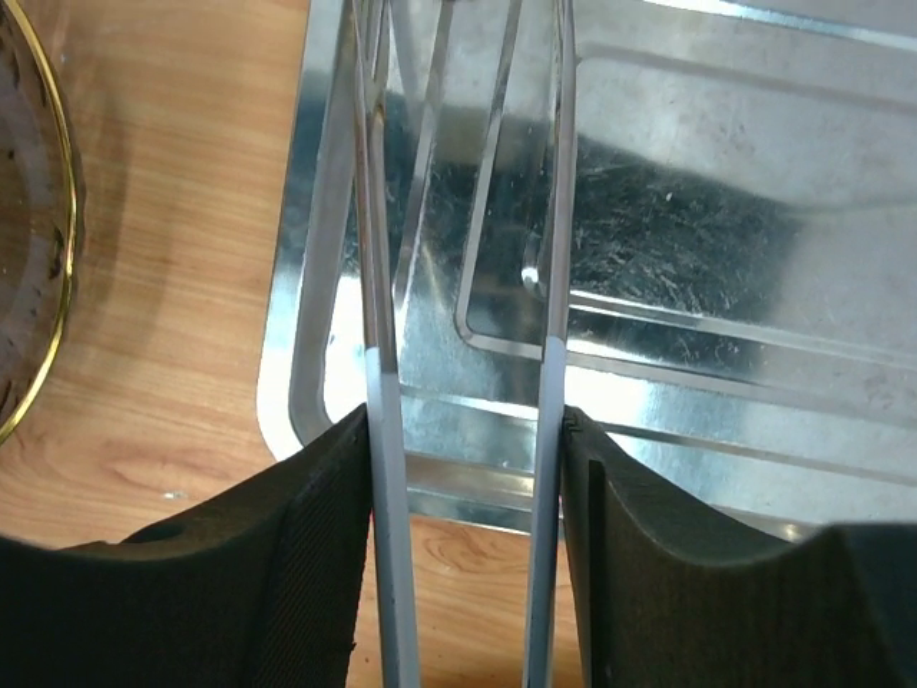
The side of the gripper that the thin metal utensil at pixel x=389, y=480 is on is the left.
